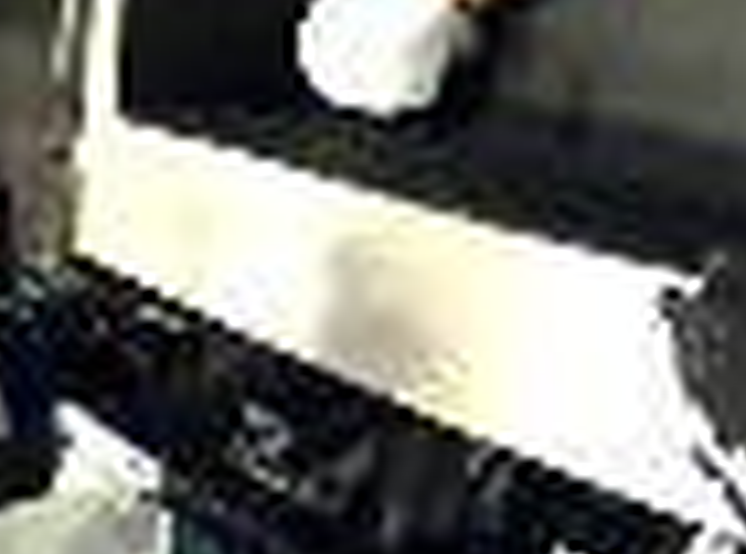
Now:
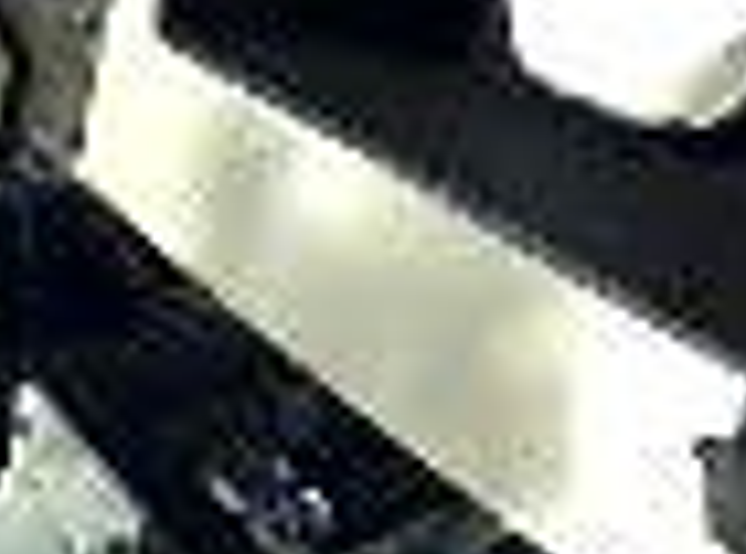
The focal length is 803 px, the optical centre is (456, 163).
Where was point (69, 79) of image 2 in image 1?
[47, 202]
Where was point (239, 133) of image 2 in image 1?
[189, 186]
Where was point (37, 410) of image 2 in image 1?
[77, 418]
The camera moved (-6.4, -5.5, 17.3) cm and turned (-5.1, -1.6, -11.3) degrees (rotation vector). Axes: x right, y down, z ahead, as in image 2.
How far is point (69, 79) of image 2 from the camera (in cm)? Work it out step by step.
In image 1: (47, 202)
Lens distortion: too large to triangulate
Depth ≈ 178.2 cm
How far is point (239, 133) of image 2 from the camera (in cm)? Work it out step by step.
In image 1: (189, 186)
Lens distortion: too large to triangulate
Depth ≈ 40.7 cm
